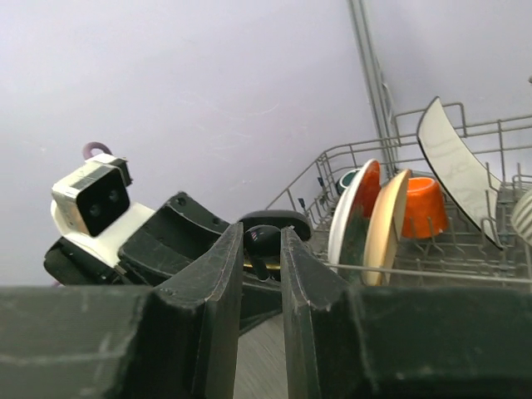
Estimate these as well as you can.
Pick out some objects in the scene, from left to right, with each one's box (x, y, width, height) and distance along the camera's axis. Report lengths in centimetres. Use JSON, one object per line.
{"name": "metal dish rack", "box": [267, 102, 265, 190], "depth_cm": 52.2}
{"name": "green cup", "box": [336, 169, 24, 26], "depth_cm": 67.9}
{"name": "orange cup", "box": [401, 177, 47, 62], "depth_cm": 54.3}
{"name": "white plate with black rim", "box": [417, 97, 86, 152], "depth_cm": 52.2}

